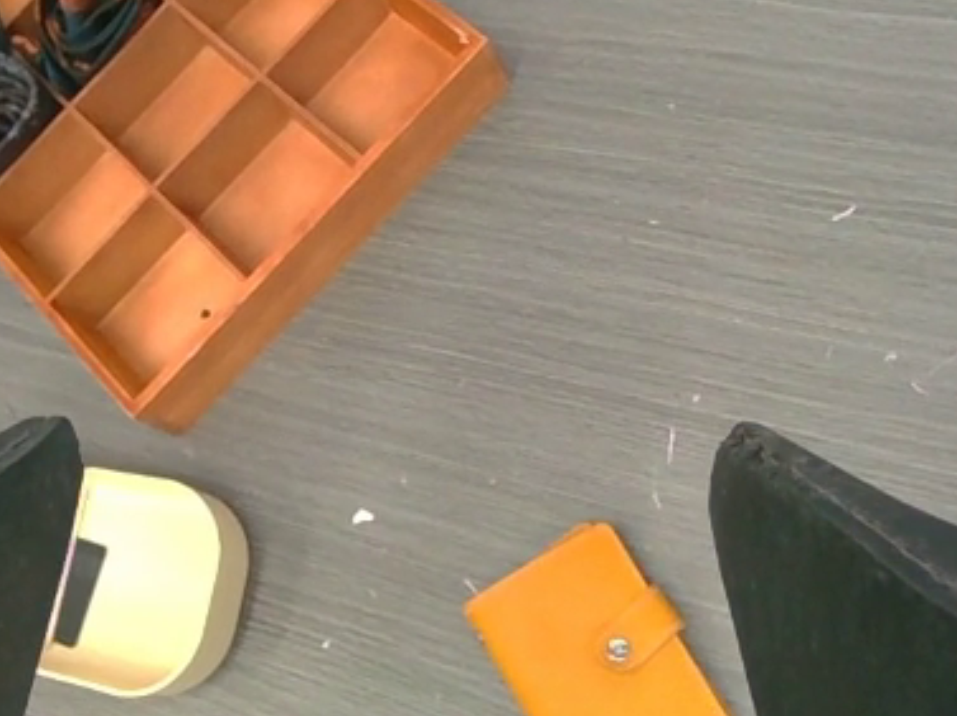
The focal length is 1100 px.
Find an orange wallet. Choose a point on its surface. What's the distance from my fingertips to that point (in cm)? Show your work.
Where the fingertips would meet: at (385, 444), depth ≈ 14.9 cm
Orange wallet: at (582, 628), depth ≈ 47.8 cm
Ahead = object depth − fingertip depth = 47.8 − 14.9 = 32.9 cm
Right of the fingertips ≈ 7.9 cm
Down from the fingertips ≈ 12.0 cm
Total distance = √(ahead² + right² + down²) = √(32.9² + 7.9² + 12.0²) = 35.9 cm
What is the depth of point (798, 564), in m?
0.12
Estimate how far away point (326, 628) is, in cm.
53.3
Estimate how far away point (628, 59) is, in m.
0.58
